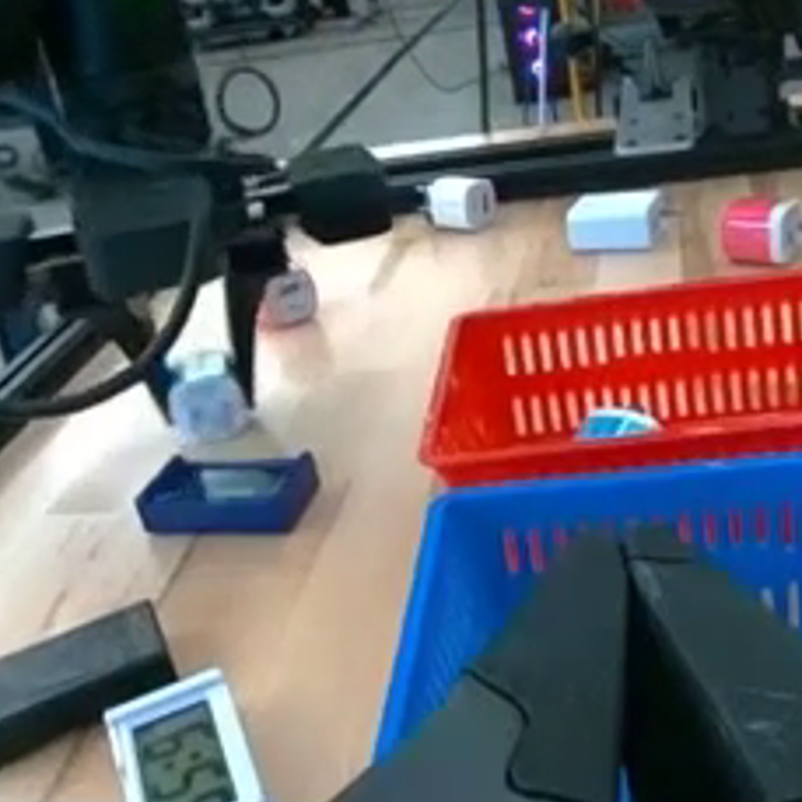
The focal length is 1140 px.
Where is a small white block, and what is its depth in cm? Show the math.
Pixel: (611, 218)
Opposite edges: (569, 220), (656, 220)
Apparent size = 656 - 569 = 87 px
True size ≈ 4.9 cm
Distance from the camera = focal length * true size / apparent size = 1140 * 4.9 / 87 = 64.2 cm
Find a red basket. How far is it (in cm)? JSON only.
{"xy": [765, 362], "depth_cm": 43.6}
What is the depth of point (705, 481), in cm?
31.6
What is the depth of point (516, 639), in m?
0.079
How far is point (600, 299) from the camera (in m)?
0.432
